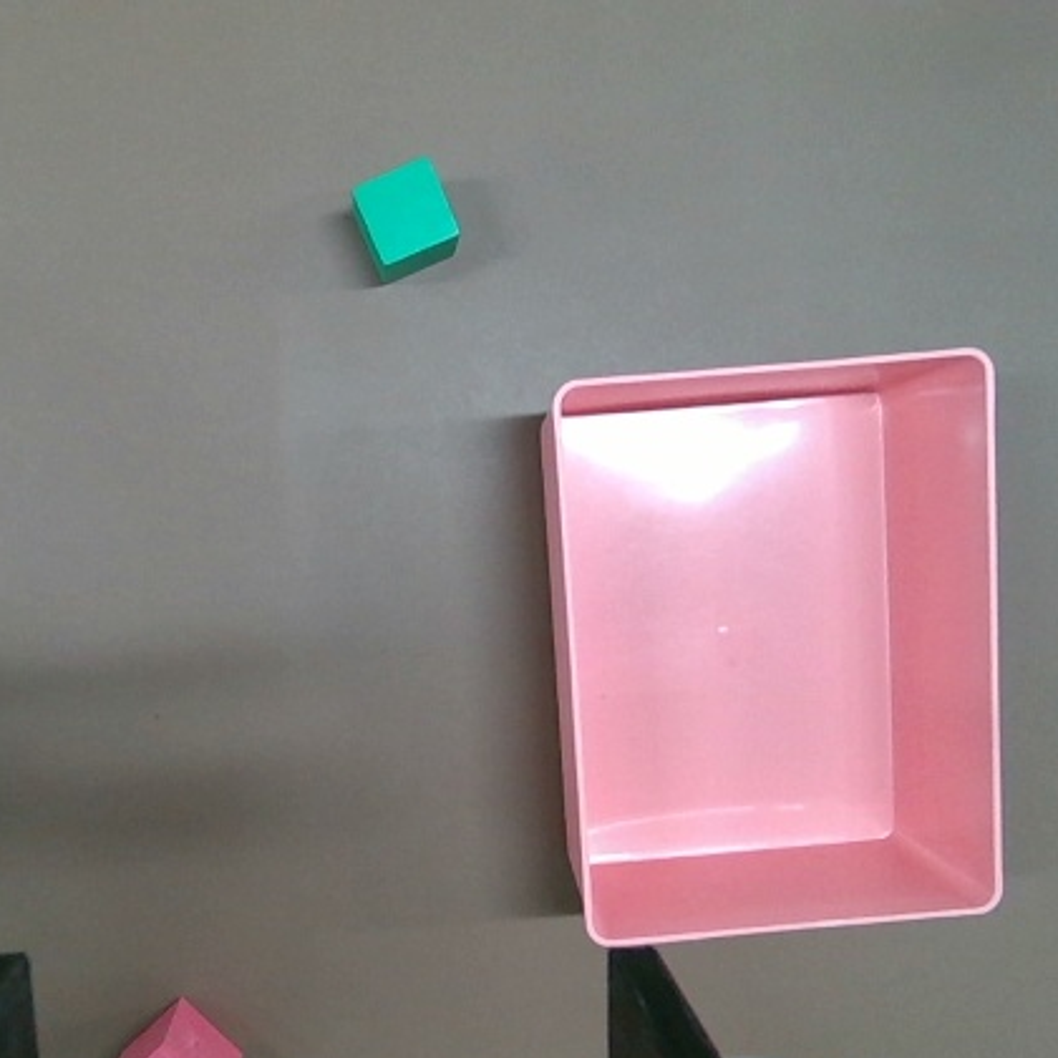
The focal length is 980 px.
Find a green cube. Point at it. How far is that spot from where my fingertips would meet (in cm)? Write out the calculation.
Where the fingertips would meet: at (322, 963), depth ≈ 16.4 cm
Green cube: at (406, 215), depth ≈ 57.1 cm
Forward = object depth − fingertip depth = 57.1 − 16.4 = 40.7 cm
Right of the fingertips ≈ 2.3 cm
Down from the fingertips ≈ -29.1 cm
Total distance = √(forward² + right² + down²) = √(40.7² + 2.3² + (-29.1)²) = 50.1 cm
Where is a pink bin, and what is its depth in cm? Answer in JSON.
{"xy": [774, 530], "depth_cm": 62.9}
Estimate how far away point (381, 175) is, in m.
0.607
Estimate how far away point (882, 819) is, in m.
0.650
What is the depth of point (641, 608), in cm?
63.5
